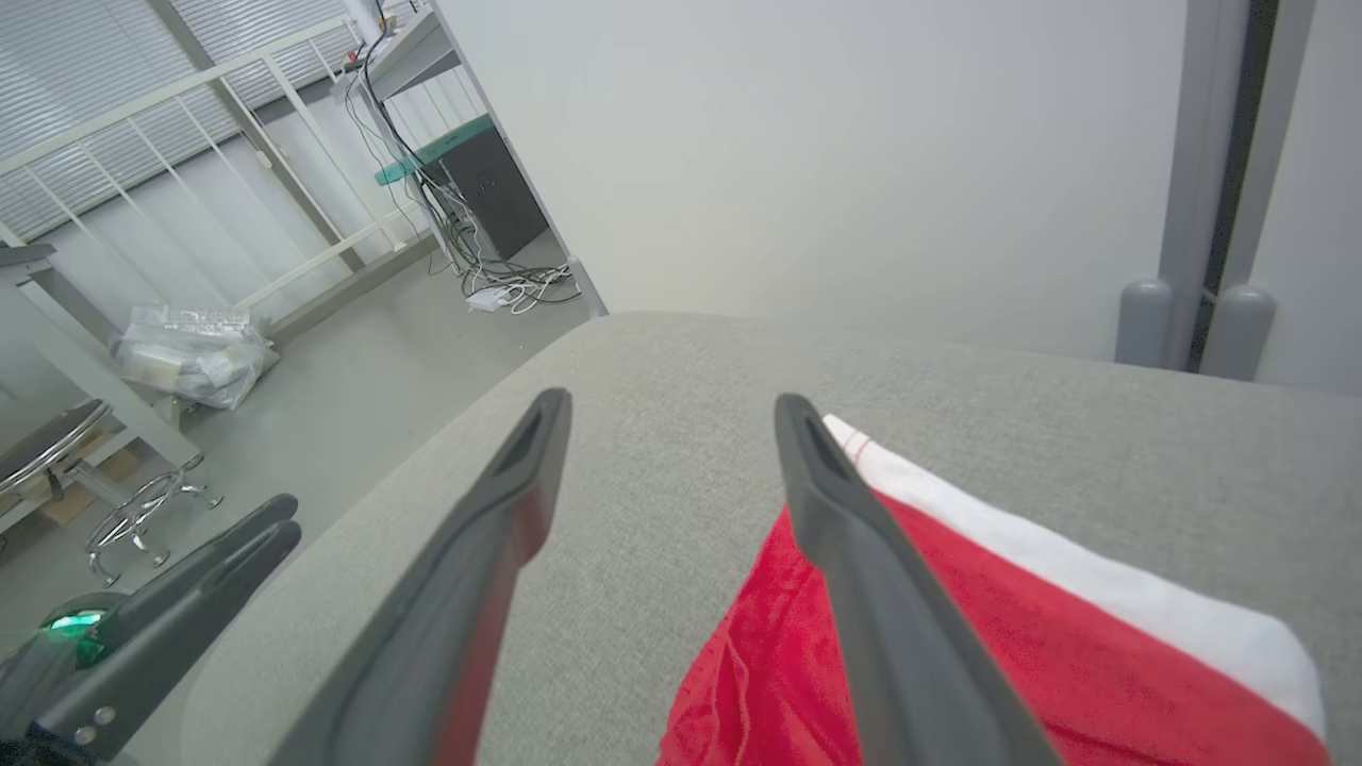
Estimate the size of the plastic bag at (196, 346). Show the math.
Real size ≈ 36.9 cm
Edge pixels: (181, 398), (207, 310)
Size in the image = √((207 - 181)² + (398 - 310)²) = 92 px
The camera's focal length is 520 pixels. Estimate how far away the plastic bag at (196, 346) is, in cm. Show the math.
Depth = focal length · real size / size in the image = 520 · 36.9 / 92 = 208.6 cm
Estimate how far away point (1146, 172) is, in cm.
42.4
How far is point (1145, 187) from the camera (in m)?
0.431
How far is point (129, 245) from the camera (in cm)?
197.4
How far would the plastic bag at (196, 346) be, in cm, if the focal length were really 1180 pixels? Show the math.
Depth = focal length · real size / size in the image = 1180 · 36.9 / 92 = 473.3 cm
